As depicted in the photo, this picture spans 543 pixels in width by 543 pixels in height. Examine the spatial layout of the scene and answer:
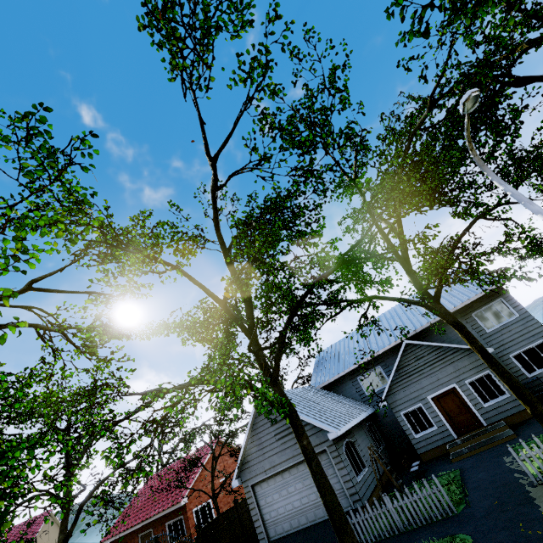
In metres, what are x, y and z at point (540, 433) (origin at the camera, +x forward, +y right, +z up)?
(11.28, 11.16, -6.72)

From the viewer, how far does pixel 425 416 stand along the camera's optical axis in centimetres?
1559

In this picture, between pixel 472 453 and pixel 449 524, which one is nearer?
pixel 449 524

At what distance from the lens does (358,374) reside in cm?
2075

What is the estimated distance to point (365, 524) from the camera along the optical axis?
441 inches

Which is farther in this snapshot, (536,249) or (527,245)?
(536,249)

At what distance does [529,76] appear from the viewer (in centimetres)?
859

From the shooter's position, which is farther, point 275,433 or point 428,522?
point 275,433

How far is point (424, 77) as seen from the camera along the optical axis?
8625 millimetres

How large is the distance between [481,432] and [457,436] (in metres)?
1.35

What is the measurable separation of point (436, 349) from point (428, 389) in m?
2.34

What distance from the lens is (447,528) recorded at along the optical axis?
27.7 feet

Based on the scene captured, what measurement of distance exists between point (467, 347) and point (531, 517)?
936 cm

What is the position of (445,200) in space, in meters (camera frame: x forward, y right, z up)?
(11.99, 7.70, 3.13)

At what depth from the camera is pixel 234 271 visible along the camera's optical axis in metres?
11.3

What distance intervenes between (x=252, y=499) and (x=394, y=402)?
9653 mm

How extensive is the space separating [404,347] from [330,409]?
5963 mm

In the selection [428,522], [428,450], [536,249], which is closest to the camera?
[428,522]

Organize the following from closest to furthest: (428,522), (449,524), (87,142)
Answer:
(87,142)
(449,524)
(428,522)

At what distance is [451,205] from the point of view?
11.8 m

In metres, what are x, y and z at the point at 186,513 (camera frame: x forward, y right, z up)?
(20.44, -6.42, -18.23)

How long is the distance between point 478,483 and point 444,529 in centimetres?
272

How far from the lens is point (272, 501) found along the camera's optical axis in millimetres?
13969
